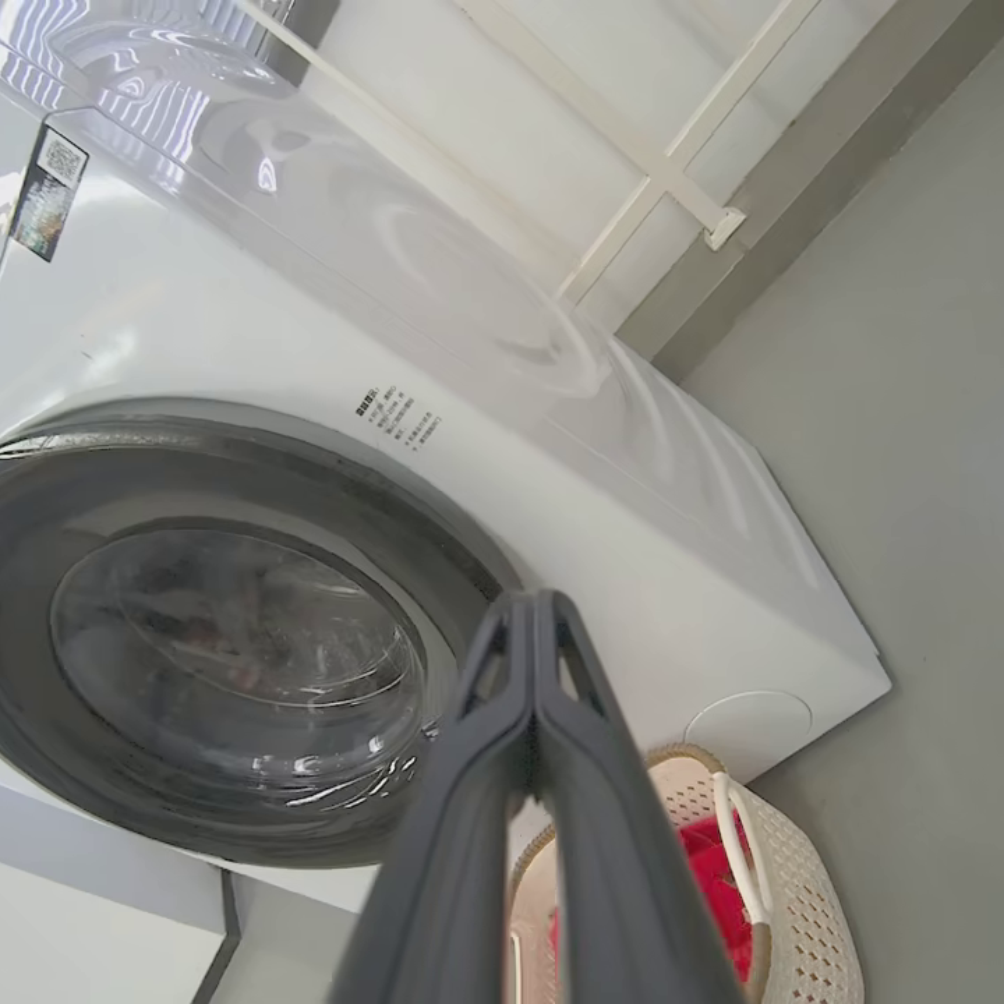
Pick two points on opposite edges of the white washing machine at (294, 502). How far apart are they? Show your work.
Real size ≈ 65.2 cm
Edges: (171, 842), (411, 180)
Apparent size = sqrt((411 - 171)^2 + (842 - 180)^2) = 704 px
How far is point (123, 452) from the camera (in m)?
0.402
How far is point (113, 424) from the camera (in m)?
0.403
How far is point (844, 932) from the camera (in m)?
0.512
